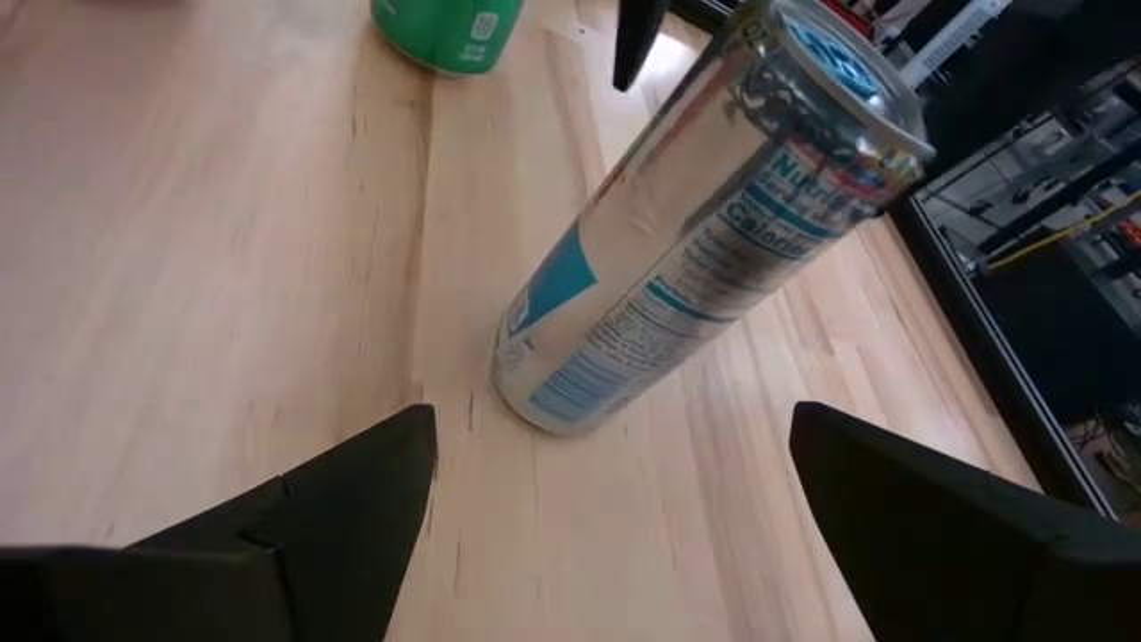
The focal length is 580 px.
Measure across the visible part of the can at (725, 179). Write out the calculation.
True span ≈ 14.0 cm
Opposite edges: (492, 376), (877, 52)
Span in pixels = √((877 - 492)² + (376 - 52)²) = 503 px
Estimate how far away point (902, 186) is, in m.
0.119
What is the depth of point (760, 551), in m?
0.214
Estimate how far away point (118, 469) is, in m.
0.133
